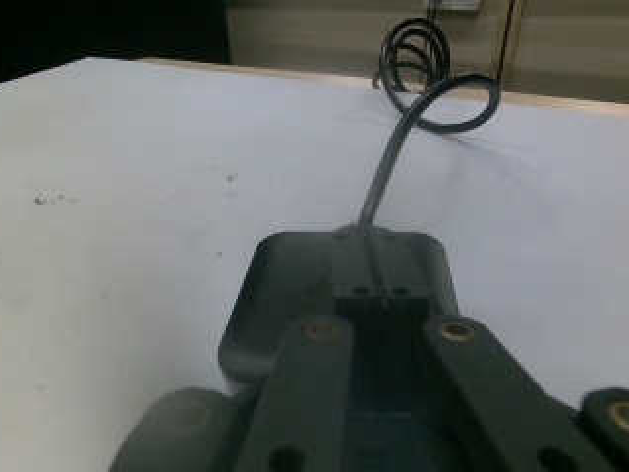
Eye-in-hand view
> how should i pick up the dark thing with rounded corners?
grip it by its body and don't yank on the part coming out of its far end.
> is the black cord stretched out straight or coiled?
coiled in loops toward its far end
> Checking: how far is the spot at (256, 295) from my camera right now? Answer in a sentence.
It's roughly 99 millimetres from the lens.
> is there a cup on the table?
no, there's no cup
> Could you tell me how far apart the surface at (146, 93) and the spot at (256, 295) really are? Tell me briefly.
roughly 448 millimetres
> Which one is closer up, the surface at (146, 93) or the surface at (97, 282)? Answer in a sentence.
I'd say the surface at (97, 282).
